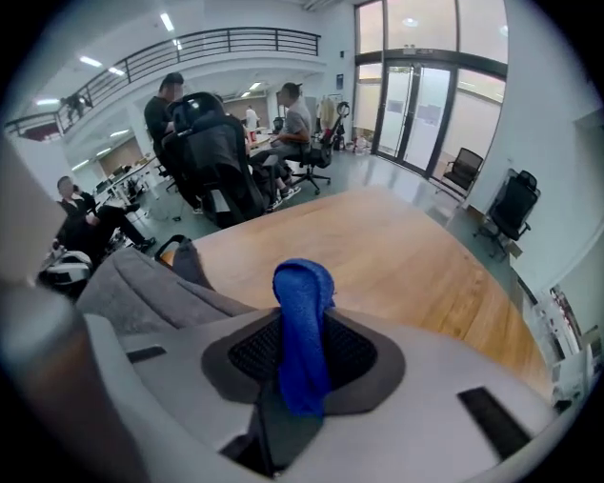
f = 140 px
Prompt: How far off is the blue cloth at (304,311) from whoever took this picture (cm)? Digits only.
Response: 9.1

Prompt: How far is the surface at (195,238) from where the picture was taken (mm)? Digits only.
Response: 1399

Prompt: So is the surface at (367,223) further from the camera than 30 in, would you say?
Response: No.

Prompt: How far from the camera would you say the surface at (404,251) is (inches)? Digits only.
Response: 10.9

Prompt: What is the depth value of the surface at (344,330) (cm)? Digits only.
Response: 7.6

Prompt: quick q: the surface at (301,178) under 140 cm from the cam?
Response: No.

